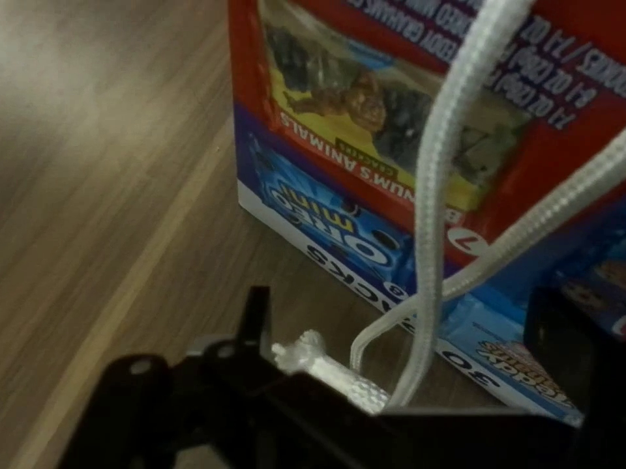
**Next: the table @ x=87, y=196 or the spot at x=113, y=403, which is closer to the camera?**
The spot at x=113, y=403

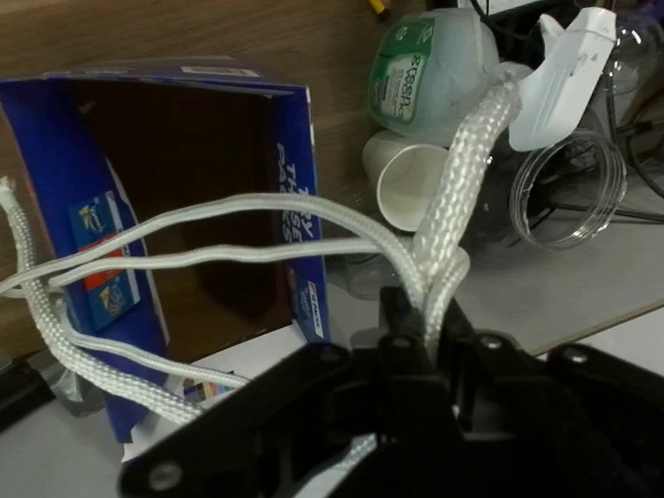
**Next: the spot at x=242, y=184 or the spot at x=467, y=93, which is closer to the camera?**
The spot at x=467, y=93

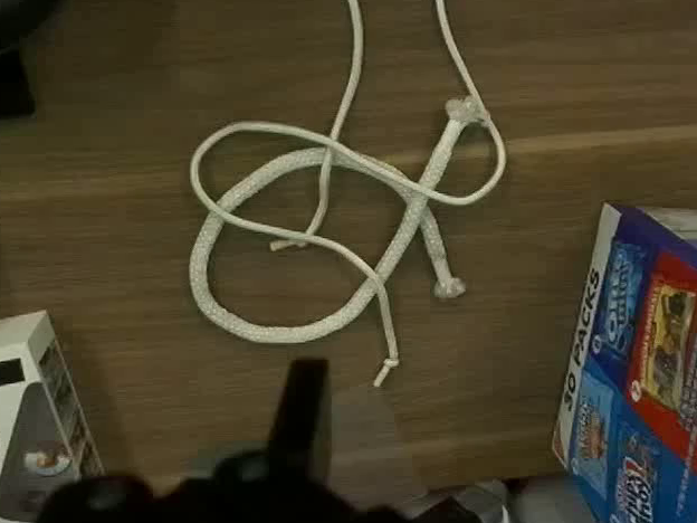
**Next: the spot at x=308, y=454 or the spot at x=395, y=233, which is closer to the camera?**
The spot at x=308, y=454

